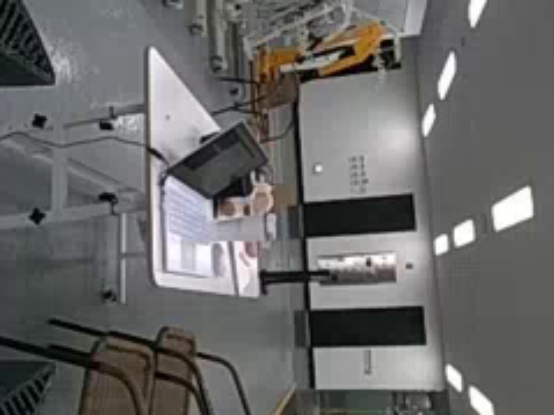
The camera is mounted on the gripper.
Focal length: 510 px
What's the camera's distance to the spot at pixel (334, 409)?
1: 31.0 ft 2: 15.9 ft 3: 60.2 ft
1: 31.0 ft
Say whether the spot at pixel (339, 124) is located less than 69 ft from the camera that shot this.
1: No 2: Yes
2: Yes
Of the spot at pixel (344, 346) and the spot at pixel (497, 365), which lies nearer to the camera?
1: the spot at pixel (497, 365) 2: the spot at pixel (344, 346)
1: the spot at pixel (497, 365)
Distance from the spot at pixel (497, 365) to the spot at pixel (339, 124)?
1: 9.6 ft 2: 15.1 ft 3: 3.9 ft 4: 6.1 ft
2: 15.1 ft
